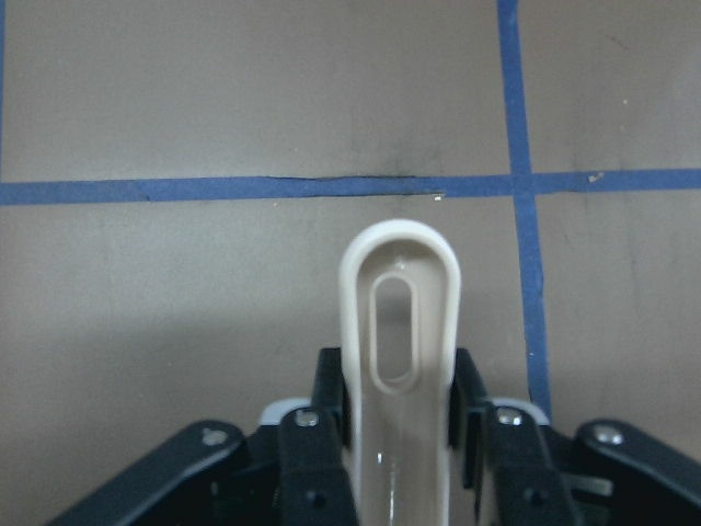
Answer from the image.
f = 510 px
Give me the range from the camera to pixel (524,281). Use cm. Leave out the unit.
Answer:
22.9
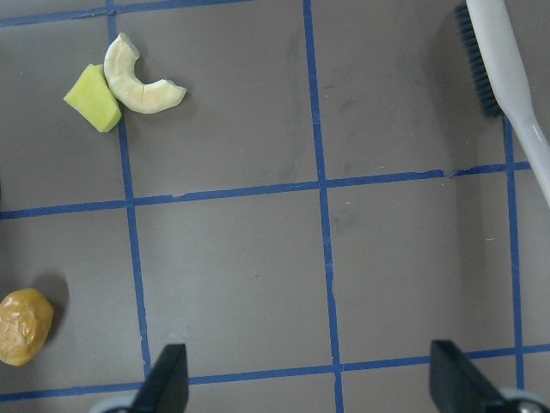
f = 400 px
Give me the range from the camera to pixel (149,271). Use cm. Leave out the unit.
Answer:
51.1
